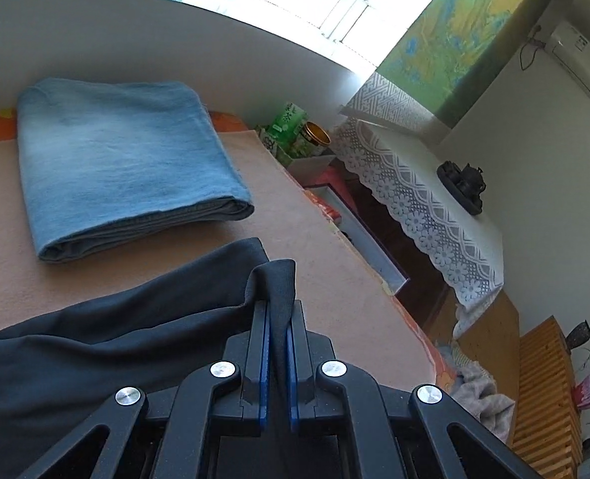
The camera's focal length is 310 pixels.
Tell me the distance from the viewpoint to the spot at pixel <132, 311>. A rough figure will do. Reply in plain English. The distance from the camera to the spot at pixel <132, 311> comes out to 0.17 m.
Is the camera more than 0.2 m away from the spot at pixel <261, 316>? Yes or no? No
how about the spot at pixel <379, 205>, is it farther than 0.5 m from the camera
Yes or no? Yes
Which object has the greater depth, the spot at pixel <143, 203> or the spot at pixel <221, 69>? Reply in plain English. Of the spot at pixel <143, 203> and the spot at pixel <221, 69>, the one with the larger depth is the spot at pixel <221, 69>.
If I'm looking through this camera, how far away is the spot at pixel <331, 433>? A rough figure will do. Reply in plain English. The picture puts the spot at pixel <331, 433> at a depth of 0.07 m.
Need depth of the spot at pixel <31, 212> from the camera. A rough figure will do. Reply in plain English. In this image, the depth of the spot at pixel <31, 212> is roughly 0.19 m.
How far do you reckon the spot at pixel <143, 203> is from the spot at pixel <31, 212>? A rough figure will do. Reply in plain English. In the real scene, the spot at pixel <143, 203> and the spot at pixel <31, 212> are separated by 0.11 m, point to point.
